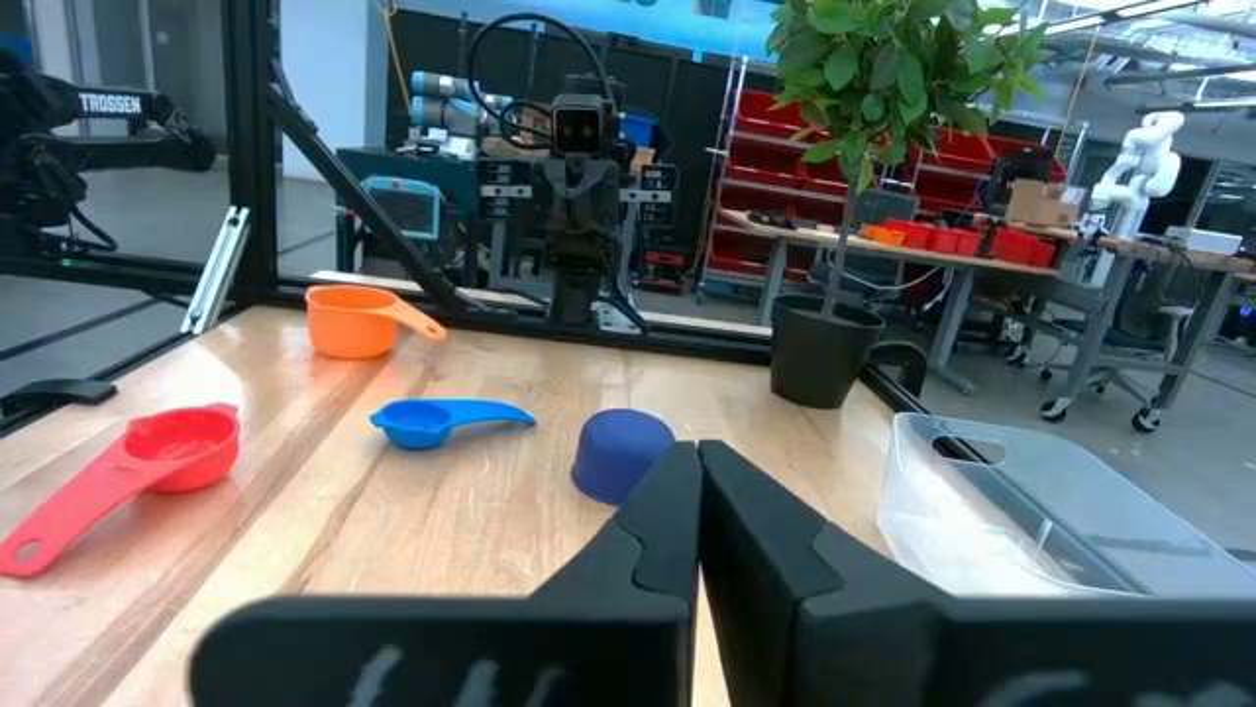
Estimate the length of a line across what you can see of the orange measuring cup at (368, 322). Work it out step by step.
Real size ≈ 11.3 cm
Edges: (309, 322), (436, 322)
Size in pixels = 436 - 309 = 127 px
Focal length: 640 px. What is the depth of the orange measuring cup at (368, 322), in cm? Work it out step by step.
Distance = focal length · real size / size in pixels = 640 · 11.3 / 127 = 56.9 cm
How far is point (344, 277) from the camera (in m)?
0.794
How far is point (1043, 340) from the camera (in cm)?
404.5
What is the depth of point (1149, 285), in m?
3.132
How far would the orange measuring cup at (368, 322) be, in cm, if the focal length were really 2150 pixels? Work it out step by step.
Distance = focal length · real size / size in pixels = 2150 · 11.3 / 127 = 191.3 cm
